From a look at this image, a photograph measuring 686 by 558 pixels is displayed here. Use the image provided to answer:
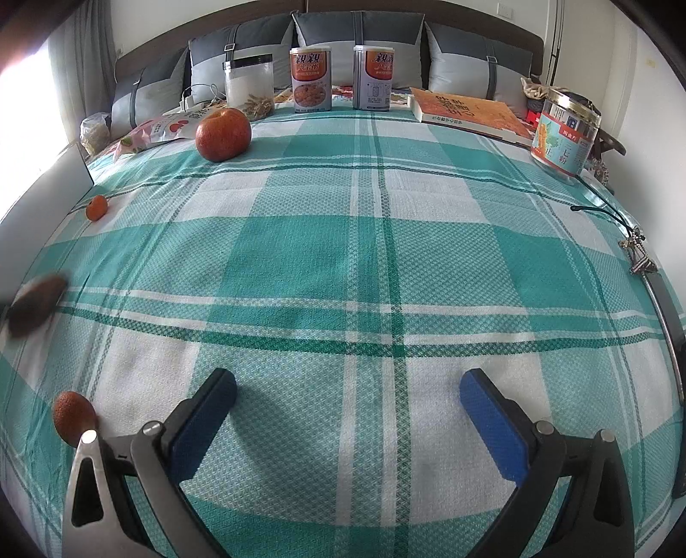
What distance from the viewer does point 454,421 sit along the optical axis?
3.81 inches

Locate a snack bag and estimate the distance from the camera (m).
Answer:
(163, 127), 0.304 m

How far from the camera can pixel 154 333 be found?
0.120 m

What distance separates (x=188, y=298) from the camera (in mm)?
135

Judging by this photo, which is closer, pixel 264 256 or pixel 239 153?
pixel 264 256

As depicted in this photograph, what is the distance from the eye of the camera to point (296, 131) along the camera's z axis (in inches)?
11.50

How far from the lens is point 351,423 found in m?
0.098

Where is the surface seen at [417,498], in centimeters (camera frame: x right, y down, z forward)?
(2.7, 7.9, 7.8)

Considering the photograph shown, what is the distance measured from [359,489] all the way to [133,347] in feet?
0.460

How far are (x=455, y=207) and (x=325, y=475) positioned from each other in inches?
7.62

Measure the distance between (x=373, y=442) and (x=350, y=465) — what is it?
13 millimetres

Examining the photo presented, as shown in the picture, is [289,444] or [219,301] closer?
[289,444]

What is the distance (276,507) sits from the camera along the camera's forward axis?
76mm

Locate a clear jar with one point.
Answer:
[250, 86]

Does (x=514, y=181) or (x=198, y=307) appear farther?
(x=514, y=181)

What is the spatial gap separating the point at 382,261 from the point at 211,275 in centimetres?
10.3

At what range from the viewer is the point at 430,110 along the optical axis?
1.030ft

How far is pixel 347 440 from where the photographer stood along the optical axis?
3.69 inches

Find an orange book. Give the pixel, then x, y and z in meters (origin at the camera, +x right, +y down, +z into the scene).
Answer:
(467, 112), at (0.197, -0.302, 0.325)

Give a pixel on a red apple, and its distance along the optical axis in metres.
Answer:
[223, 134], 0.218 metres

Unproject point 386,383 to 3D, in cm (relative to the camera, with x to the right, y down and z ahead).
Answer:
(1.7, 3.8, 10.9)

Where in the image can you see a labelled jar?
[563,133]
